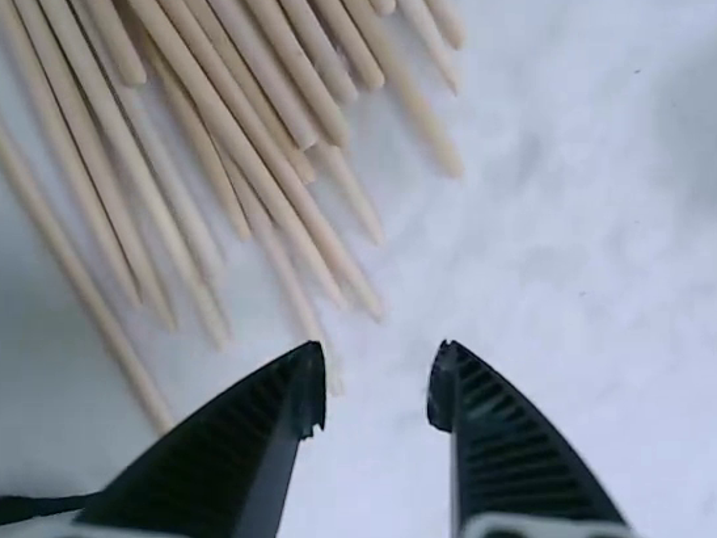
<question>Looking at this photo, what's the depth of the point at (370, 503)? Use millimetres. No need to be exact.</question>
<answer>178 millimetres</answer>
<question>I'd like the distance from the camera to the point at (310, 155). Use millimetres. No need to be exact.</question>
<answer>147 millimetres</answer>
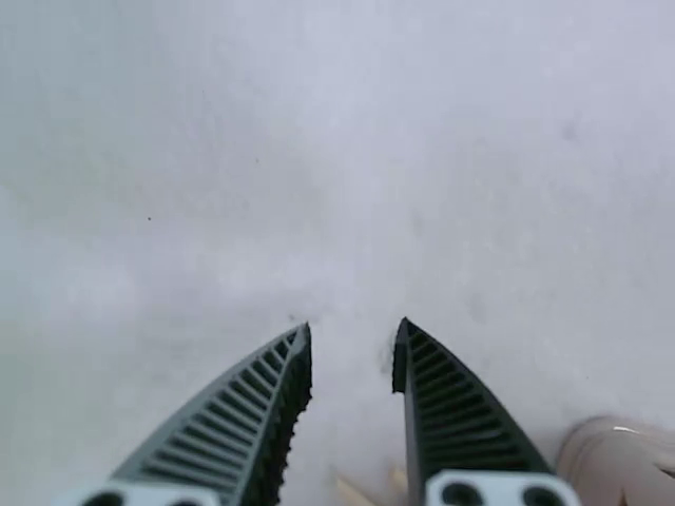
<question>Looking at this photo, what's the depth of the point at (443, 484)? Use millimetres. No need to be exact.</question>
<answer>78 millimetres</answer>
<question>I'd like the distance from the camera to the point at (330, 368). Use millimetres. No need to be exact.</question>
<answer>179 millimetres</answer>
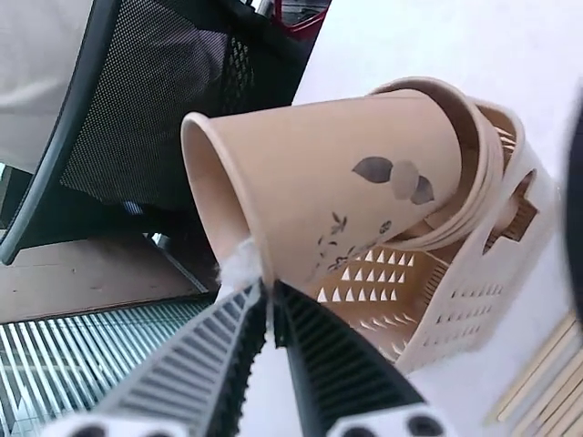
<question>Looking at this photo, what's the depth of the point at (179, 366)? Use millimetres. No need to be exact.</question>
<answer>96 millimetres</answer>
<question>I'd like the distance from the camera to the point at (369, 350). Use millimetres. No need to be exact.</question>
<answer>101 millimetres</answer>
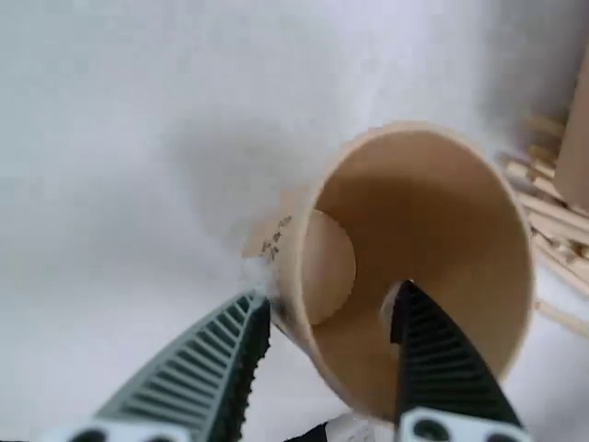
<question>Looking at this photo, what's the depth of the point at (48, 112)? Use millimetres. No need to be exact.</question>
<answer>172 millimetres</answer>
<question>I'd like the distance from the camera to the point at (231, 360). Use millimetres. No need to be exact.</question>
<answer>100 millimetres</answer>
